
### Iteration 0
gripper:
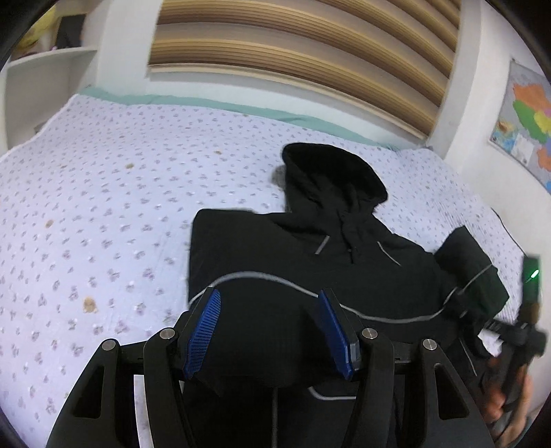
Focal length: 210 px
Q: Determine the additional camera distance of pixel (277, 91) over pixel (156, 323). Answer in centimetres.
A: Roughly 52.1 cm.
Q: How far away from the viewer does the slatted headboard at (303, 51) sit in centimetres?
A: Roughly 58.6 cm.
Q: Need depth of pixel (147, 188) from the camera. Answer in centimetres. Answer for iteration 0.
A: Roughly 32.7 cm.

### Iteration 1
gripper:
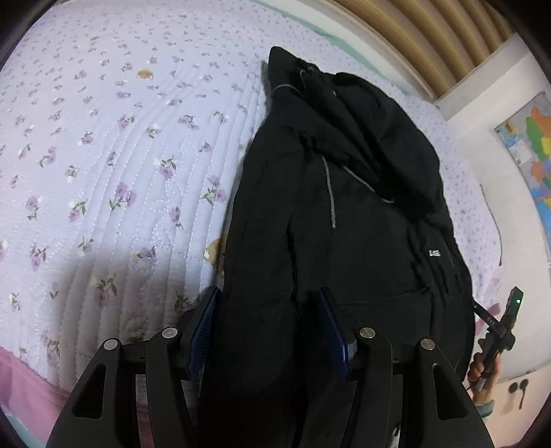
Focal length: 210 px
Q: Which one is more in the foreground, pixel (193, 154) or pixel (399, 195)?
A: Pixel (193, 154).
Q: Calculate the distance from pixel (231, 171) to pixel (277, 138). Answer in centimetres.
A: Roughly 5.2 cm.
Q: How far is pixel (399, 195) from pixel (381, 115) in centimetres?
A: Roughly 10.4 cm.
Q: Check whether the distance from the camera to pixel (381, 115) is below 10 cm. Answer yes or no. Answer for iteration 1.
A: No.
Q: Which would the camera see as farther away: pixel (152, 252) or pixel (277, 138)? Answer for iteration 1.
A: Pixel (277, 138).

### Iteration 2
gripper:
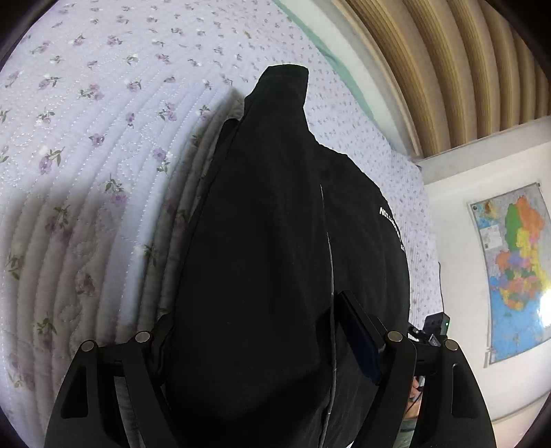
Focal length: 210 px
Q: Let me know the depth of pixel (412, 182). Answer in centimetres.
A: Roughly 77.5 cm.
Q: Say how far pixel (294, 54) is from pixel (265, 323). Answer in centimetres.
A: Roughly 50.7 cm.
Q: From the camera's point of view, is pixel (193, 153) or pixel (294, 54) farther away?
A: Pixel (294, 54).
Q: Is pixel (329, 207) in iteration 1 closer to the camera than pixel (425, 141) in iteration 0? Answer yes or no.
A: Yes.
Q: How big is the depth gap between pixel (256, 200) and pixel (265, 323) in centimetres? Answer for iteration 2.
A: Roughly 2.4 cm.

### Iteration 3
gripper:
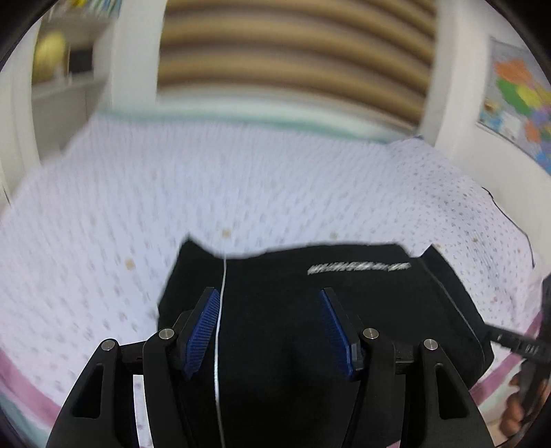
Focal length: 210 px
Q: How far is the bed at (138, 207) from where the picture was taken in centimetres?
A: Roughly 42.1 cm.
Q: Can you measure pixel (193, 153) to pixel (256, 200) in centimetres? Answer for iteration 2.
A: Roughly 8.8 cm.
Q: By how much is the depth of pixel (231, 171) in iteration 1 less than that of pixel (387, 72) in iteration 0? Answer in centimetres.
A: 46.8 cm.
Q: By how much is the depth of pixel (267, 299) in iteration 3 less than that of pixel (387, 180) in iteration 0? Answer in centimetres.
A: 41.5 cm.
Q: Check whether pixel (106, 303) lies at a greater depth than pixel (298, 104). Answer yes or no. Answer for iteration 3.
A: No.
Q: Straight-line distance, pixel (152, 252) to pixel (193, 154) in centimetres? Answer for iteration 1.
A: Roughly 7.5 cm.
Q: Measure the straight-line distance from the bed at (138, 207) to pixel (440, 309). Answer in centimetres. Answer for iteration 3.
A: Roughly 62.6 cm.
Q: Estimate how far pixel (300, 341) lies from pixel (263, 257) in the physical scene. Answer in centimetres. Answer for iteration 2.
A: Roughly 4.3 cm.
